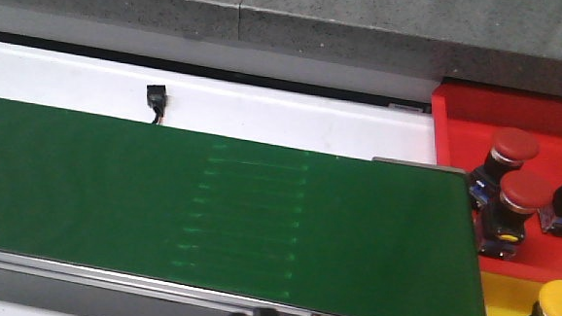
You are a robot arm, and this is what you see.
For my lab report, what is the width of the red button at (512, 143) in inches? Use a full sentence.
The red button at (512, 143) measures 1.4 inches across.

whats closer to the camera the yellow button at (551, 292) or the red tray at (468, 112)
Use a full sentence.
In the depth comparison of the yellow button at (551, 292) and the red tray at (468, 112), the closer one is the yellow button.

